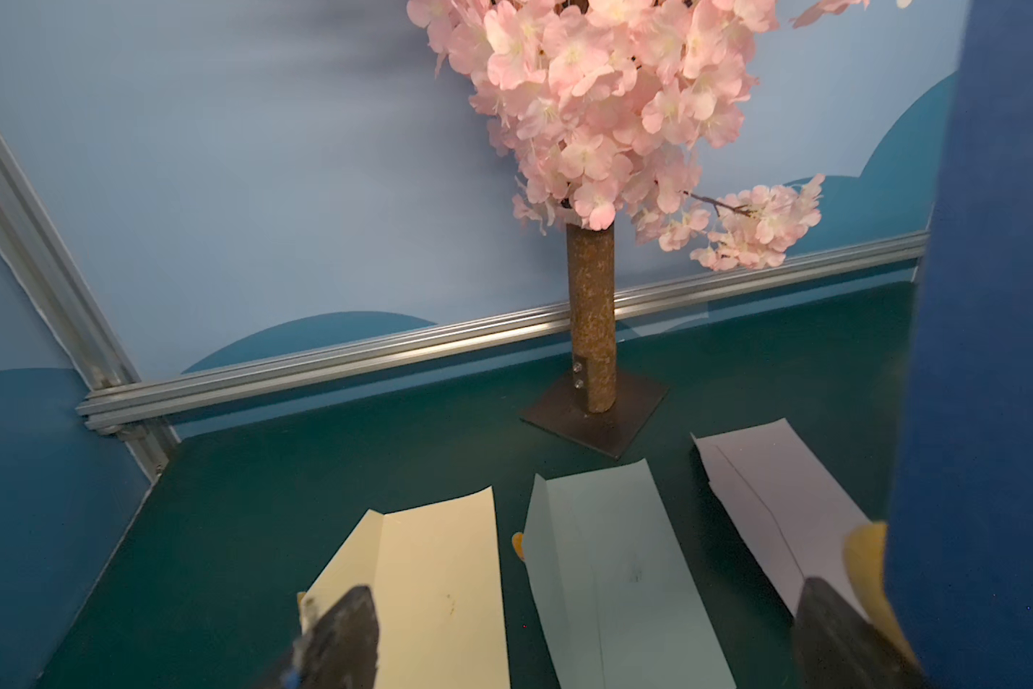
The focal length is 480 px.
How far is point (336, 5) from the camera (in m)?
0.46
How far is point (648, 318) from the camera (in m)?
0.70
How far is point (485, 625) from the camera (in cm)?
38.6
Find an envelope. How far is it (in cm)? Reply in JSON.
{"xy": [622, 614], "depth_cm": 38.6}
